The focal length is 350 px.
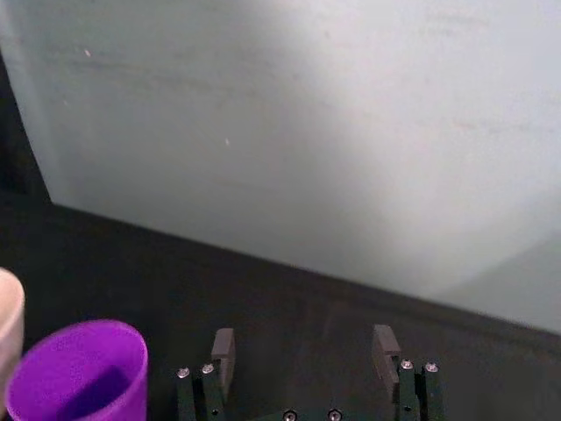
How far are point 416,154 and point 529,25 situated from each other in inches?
9.18

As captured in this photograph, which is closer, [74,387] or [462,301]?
[74,387]

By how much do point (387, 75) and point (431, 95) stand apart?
0.256 ft

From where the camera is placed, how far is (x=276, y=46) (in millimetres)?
604

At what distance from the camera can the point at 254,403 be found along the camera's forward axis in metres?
0.264

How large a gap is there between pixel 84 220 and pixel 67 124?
494 mm

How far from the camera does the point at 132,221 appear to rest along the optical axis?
2.954 ft

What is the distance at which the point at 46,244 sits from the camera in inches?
16.29

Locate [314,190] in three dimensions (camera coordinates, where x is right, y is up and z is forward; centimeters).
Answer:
(6.9, 4.1, 70.2)

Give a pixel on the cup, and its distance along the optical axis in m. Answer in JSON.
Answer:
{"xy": [77, 373], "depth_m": 0.205}

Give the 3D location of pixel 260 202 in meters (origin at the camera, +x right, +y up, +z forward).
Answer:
(-0.042, 0.019, 0.751)

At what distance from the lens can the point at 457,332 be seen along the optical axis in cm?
33.6

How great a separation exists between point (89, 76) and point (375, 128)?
62.1 cm

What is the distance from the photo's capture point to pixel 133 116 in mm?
757

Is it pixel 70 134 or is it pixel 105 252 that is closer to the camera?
pixel 105 252

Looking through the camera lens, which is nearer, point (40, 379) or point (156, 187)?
point (40, 379)

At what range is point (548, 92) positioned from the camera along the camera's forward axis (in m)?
0.513

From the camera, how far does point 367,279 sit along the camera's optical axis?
0.758 metres
